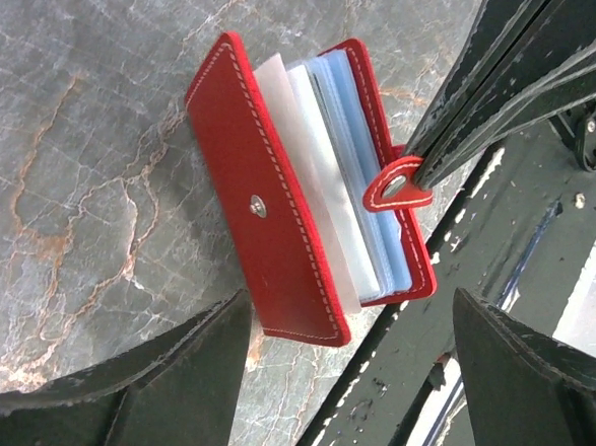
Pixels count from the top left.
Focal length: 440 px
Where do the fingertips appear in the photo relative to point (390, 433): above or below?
above
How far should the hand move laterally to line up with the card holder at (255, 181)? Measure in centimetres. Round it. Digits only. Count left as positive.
3
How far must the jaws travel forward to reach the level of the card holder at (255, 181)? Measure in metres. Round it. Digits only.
0.04
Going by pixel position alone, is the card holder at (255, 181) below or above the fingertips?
above
